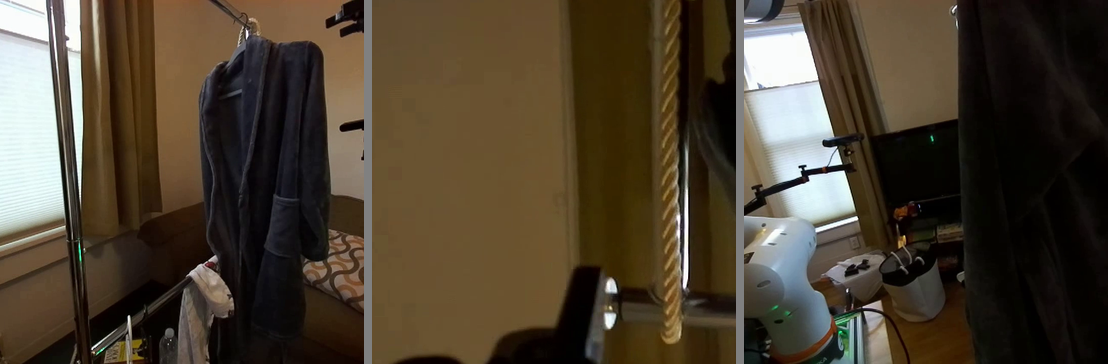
The camera's distance to the surface at (372, 296) is greater than its distance to the surface at (615, 159) by 36cm.
Of the surface at (616, 90) and the surface at (527, 295), the more distant from the viewpoint is the surface at (527, 295).
The z-distance from the camera to the surface at (412, 322) is 154cm.
The photo places the surface at (490, 51) at a depth of 138cm.
The distance between the camera and the surface at (402, 6) comes out to 143cm.
